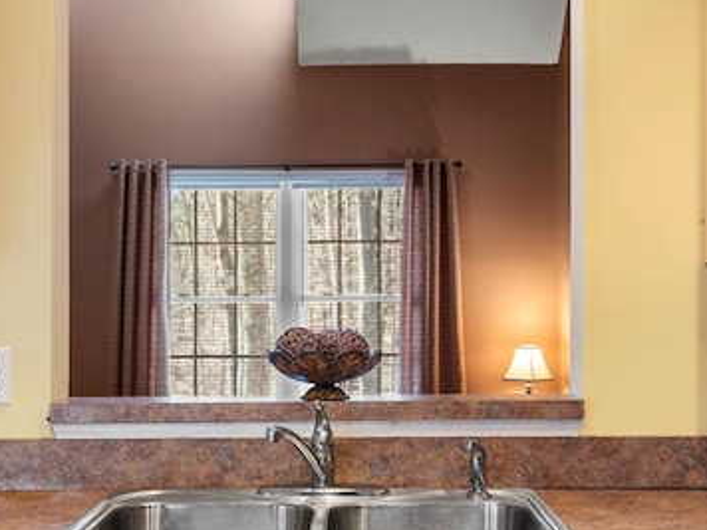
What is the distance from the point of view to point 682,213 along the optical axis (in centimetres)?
203

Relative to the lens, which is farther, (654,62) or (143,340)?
(143,340)

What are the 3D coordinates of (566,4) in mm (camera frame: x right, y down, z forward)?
(998, -1219, 4751)

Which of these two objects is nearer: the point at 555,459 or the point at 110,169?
the point at 555,459

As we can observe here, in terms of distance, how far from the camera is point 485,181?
5.15m

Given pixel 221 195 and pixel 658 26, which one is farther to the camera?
pixel 221 195

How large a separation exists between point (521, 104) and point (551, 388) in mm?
1458

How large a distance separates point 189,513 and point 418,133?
11.6 feet

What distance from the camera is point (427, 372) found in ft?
16.5

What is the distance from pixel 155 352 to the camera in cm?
498

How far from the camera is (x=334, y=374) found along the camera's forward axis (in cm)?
196

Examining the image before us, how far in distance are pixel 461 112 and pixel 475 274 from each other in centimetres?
84

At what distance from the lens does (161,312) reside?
500 cm

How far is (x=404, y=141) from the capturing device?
513 centimetres

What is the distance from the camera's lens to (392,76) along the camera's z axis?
5.14 m

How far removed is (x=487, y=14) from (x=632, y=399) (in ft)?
10.3

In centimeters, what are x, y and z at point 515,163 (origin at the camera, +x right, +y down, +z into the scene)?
(82, -52, 515)

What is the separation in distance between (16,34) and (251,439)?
94 centimetres

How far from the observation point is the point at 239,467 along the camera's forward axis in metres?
1.96

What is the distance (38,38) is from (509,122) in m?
3.49

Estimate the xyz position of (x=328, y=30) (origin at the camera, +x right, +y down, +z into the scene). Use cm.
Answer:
(-12, -114, 489)
